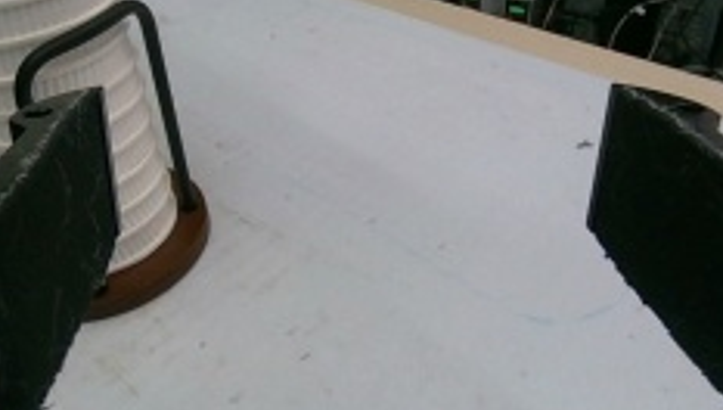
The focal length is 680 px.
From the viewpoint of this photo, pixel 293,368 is 0.27 m away.
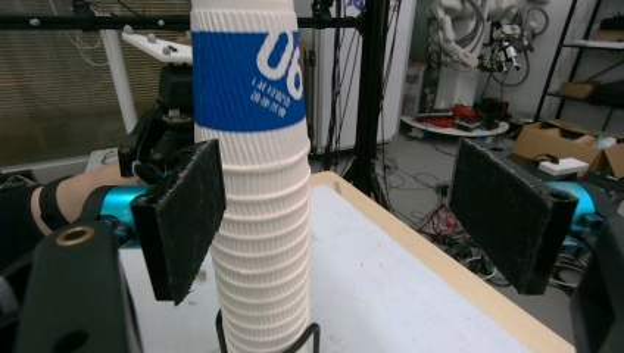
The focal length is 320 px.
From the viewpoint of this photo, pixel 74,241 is 0.06 m away.
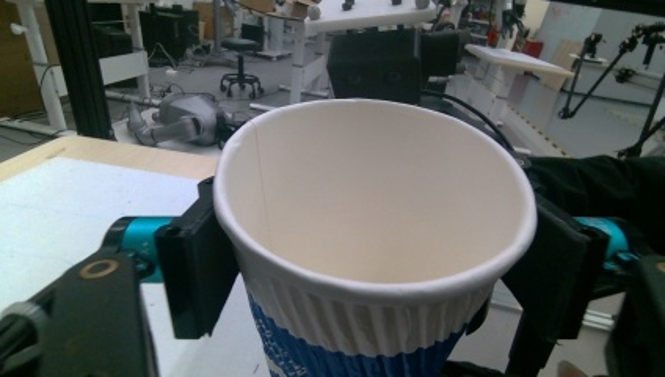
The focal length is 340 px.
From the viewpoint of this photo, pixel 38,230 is 0.38 m away.
